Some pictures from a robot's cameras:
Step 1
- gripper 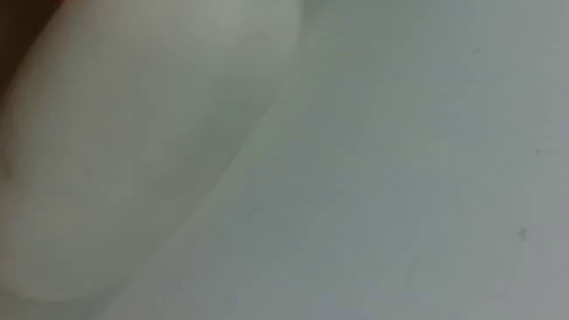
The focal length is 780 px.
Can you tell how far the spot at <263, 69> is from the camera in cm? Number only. 19.9
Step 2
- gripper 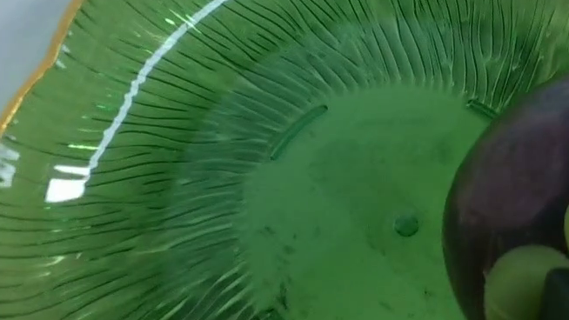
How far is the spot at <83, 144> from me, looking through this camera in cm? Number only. 25.4
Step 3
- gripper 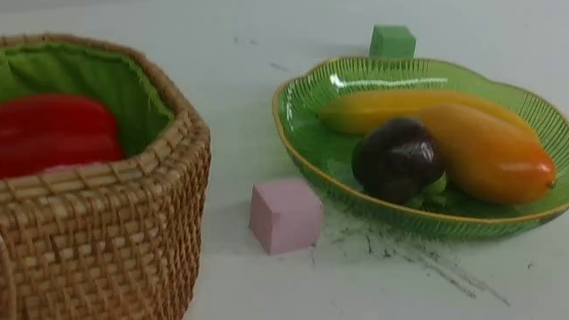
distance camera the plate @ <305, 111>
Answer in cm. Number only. 63.1
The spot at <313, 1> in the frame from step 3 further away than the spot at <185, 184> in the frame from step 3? Yes
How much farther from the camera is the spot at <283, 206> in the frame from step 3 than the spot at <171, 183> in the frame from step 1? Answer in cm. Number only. 28.7
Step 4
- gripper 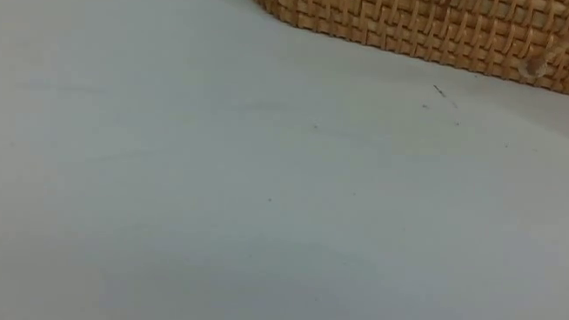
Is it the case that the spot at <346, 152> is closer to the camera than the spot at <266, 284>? No
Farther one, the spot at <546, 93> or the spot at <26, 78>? spot at <546, 93>
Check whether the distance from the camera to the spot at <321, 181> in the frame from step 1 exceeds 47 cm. No
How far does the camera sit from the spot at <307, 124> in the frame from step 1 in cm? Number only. 23.2
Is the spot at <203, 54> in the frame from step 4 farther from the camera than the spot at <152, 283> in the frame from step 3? No
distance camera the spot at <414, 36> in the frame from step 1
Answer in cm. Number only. 22.2
